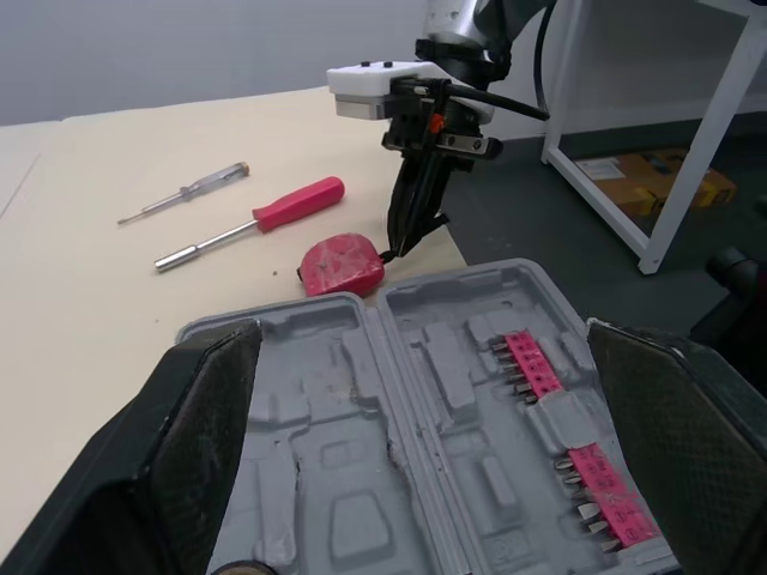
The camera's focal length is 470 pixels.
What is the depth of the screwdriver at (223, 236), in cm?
38.5
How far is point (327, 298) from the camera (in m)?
0.31
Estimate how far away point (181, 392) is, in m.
0.07
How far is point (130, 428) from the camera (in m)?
0.06
